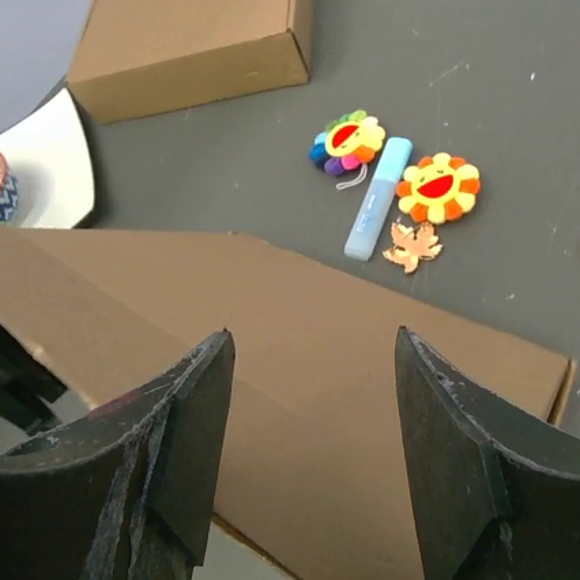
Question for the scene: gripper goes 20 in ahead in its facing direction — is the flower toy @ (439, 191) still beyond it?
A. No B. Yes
A. No

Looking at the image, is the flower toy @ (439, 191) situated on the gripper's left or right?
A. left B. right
B. right

